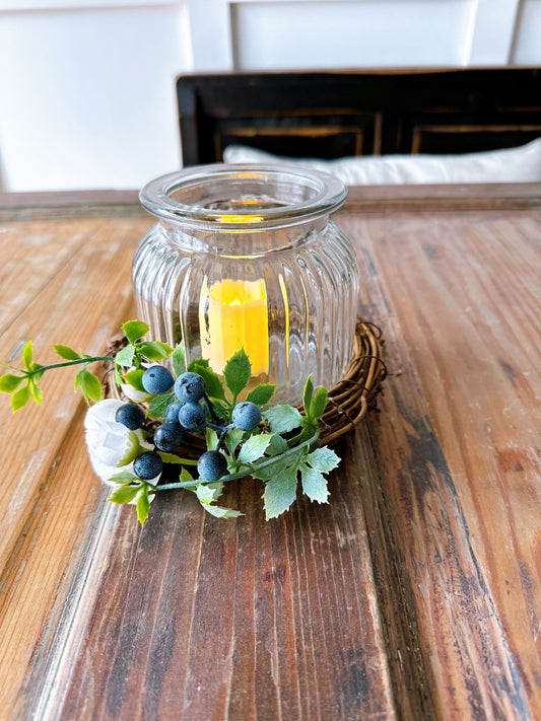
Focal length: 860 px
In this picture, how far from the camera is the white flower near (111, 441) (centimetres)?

Around 41.3 centimetres.

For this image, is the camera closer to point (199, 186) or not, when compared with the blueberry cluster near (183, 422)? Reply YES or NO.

NO.

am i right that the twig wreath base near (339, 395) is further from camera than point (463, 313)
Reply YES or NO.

NO.

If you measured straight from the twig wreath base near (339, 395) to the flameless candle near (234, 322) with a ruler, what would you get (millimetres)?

Around 67 millimetres.

